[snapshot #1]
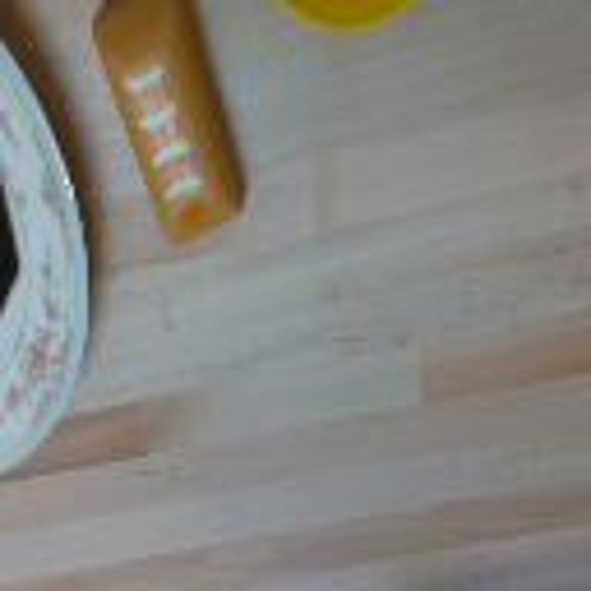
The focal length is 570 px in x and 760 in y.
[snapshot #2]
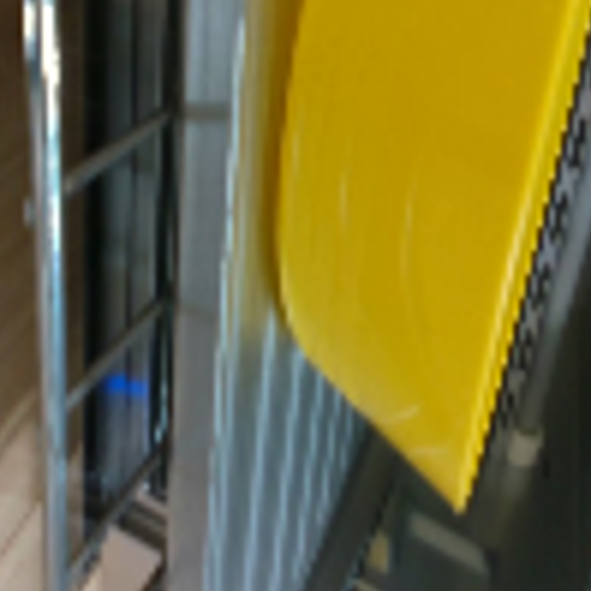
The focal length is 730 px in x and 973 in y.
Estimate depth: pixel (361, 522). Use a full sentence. From the viewpoint of this photo, pixel (361, 522) is 29.2 cm away.
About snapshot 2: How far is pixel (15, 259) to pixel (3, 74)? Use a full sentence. In the real scene, pixel (15, 259) and pixel (3, 74) are separated by 4.6 cm, point to point.
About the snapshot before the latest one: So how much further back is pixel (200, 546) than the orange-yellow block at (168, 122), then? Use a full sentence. The depth gap between the orange-yellow block at (168, 122) and the farther pixel (200, 546) is 11.5 cm.
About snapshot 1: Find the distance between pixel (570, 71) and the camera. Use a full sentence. The scene depth at pixel (570, 71) is 30.2 cm.
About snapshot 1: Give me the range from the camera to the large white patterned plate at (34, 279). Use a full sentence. The scene depth at the large white patterned plate at (34, 279) is 32.2 cm.
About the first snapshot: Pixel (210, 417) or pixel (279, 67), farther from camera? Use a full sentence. Of pixel (210, 417) and pixel (279, 67), the one farther from the camera is pixel (210, 417).
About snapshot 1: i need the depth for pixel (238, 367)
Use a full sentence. The estimated depth of pixel (238, 367) from the camera is 35.6 cm.
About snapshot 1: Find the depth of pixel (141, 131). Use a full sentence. The photo places pixel (141, 131) at a depth of 28.8 cm.
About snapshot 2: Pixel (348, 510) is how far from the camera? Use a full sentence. The estimated depth of pixel (348, 510) from the camera is 29.2 cm.
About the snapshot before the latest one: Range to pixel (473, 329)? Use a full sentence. The z-distance from the camera to pixel (473, 329) is 34.9 cm.
